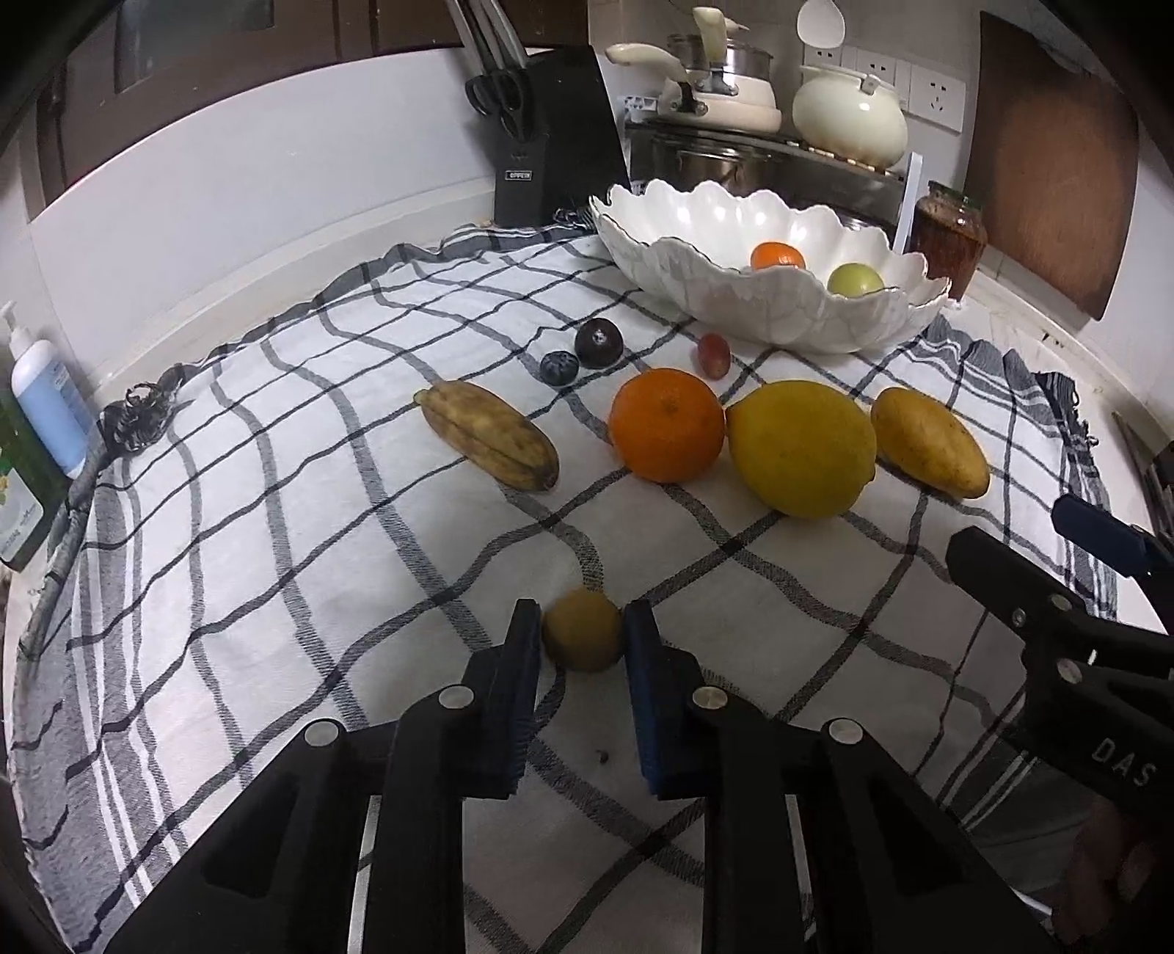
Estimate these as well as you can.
1. which is deeper the white scalloped bowl or the black knife block
Options: the black knife block | the white scalloped bowl
the black knife block
2. Which is the more distant of the green apple and the browned banana?
Options: the green apple | the browned banana
the green apple
3. How far away does the red grape sit from the point where this was shot?
Options: 24.0 cm | 45.0 cm
24.0 cm
4. For a two-finger grasp, how wide is the browned banana?
Options: 3.0 cm | 1.7 cm
3.0 cm
5. Along the viewing direction, how far away is the blueberry?
Options: 33.0 cm | 23.4 cm
23.4 cm
